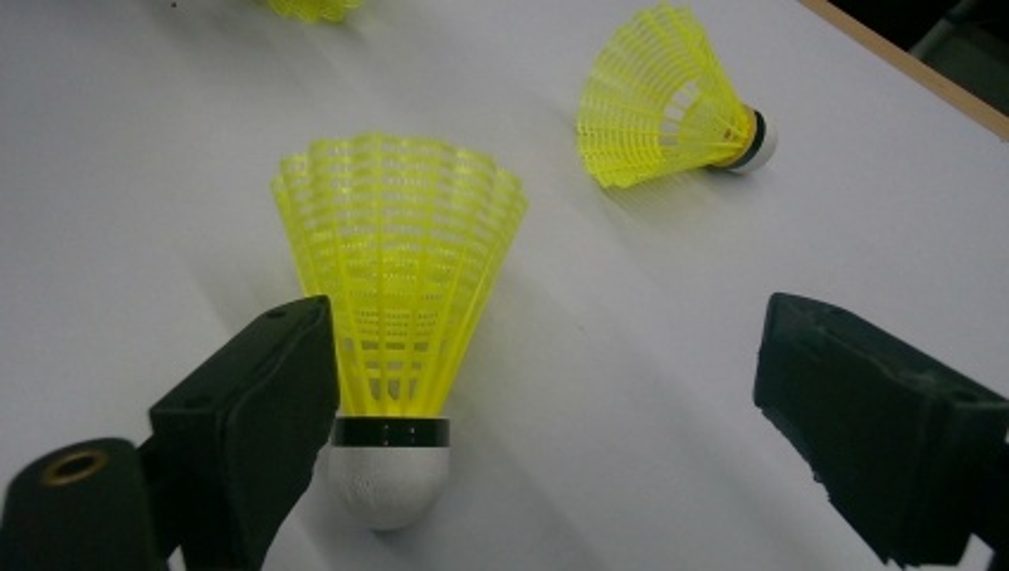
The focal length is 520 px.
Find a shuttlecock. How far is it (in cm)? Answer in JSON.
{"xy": [667, 122], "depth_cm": 22.1}
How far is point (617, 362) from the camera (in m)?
0.161
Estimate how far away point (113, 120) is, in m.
0.170
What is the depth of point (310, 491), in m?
0.122
